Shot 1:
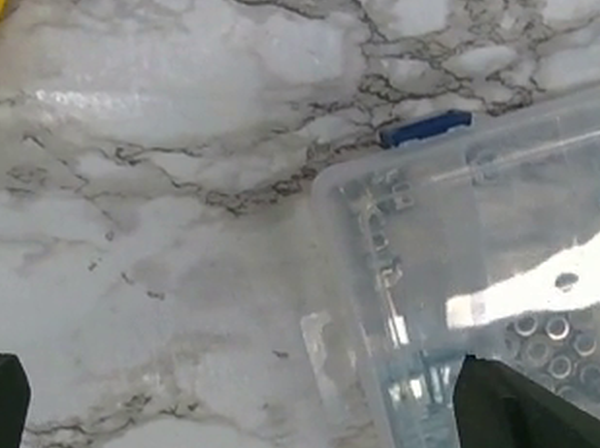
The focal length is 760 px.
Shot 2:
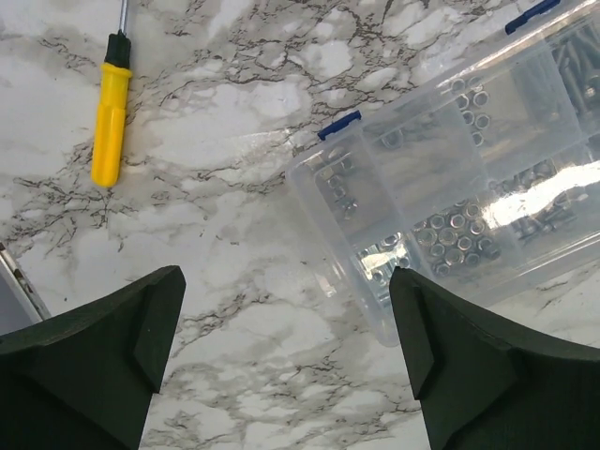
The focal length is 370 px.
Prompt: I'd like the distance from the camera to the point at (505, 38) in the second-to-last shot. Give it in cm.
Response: It's 28.8 cm away.

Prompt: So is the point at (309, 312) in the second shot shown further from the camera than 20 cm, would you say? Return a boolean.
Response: True

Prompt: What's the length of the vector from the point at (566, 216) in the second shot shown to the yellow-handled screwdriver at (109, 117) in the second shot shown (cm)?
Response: Close to 31.2 cm.

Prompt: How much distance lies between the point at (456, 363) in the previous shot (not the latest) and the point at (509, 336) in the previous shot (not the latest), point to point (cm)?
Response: About 2.3 cm apart.

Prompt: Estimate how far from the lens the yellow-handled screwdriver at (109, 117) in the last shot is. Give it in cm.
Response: 24.2 cm or so.

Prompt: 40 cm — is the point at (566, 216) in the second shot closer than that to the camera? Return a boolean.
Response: True

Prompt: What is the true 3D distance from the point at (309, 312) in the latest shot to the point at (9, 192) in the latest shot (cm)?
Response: Roughly 25.0 cm.

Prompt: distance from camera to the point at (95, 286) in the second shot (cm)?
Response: Roughly 29.5 cm from the viewpoint.

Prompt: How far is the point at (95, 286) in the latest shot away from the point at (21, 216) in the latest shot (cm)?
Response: That's roughly 7.8 cm.

